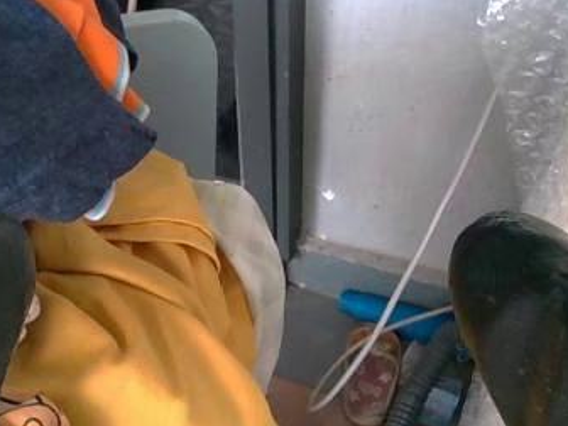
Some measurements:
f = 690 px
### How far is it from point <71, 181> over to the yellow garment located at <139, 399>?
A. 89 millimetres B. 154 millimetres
A.

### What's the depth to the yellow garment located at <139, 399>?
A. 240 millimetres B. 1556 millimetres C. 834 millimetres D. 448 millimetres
A.

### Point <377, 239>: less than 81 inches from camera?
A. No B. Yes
B.

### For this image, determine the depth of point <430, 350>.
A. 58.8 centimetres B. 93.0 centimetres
B.

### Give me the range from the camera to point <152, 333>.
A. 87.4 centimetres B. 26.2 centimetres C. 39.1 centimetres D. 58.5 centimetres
B.

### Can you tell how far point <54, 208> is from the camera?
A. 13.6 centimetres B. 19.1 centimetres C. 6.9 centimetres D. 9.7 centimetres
B.

